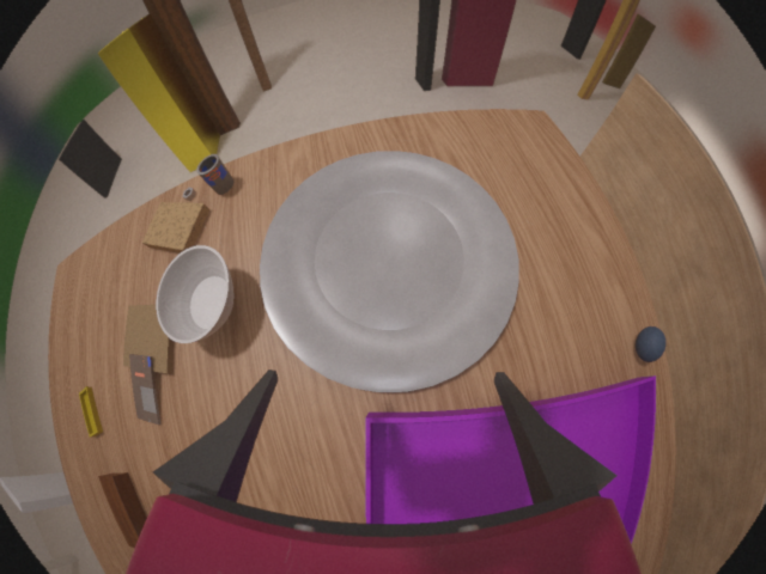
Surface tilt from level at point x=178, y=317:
62 degrees
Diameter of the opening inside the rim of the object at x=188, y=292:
8.5 cm
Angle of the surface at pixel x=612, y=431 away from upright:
90 degrees
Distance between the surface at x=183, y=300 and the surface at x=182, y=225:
9.5 cm
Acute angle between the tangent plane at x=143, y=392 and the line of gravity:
81 degrees
